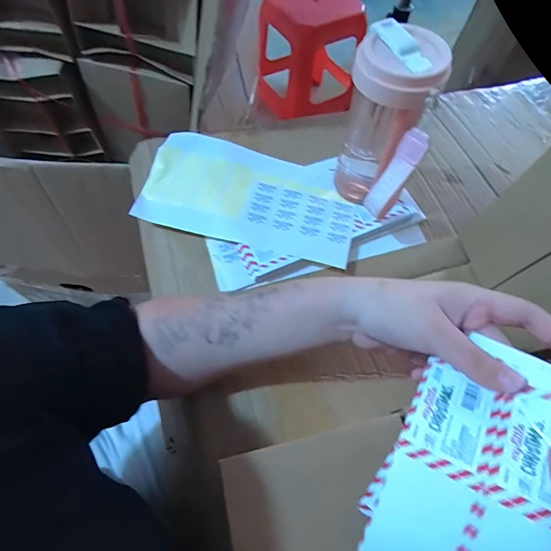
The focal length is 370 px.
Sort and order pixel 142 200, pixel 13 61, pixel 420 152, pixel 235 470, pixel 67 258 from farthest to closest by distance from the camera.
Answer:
pixel 67 258 → pixel 13 61 → pixel 142 200 → pixel 420 152 → pixel 235 470

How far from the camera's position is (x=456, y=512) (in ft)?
0.68

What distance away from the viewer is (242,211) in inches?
17.62

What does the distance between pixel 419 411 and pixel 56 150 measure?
0.75 metres

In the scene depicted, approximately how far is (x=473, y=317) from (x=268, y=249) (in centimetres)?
23.4

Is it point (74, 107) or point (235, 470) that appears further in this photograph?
point (74, 107)

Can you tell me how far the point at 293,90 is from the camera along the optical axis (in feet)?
5.12

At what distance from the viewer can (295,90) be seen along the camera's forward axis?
1560mm

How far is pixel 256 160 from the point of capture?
0.47 metres

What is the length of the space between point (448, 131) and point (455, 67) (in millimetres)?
1273

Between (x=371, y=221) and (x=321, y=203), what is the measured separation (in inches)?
2.62

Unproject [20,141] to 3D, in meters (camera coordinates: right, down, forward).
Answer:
(-0.463, -0.244, 0.667)

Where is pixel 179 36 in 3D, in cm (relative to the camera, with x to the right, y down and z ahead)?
(-13.0, -32.5, 49.9)

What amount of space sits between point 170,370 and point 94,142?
526 millimetres

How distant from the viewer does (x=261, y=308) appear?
308 millimetres

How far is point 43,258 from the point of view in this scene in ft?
2.68

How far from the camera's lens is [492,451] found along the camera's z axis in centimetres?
21.7

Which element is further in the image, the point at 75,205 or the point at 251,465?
the point at 75,205

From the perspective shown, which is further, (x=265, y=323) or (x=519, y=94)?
(x=519, y=94)

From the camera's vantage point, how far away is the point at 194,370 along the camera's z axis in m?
0.33

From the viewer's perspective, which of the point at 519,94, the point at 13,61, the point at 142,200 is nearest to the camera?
the point at 142,200

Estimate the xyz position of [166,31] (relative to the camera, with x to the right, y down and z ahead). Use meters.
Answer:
(-0.148, -0.330, 0.497)
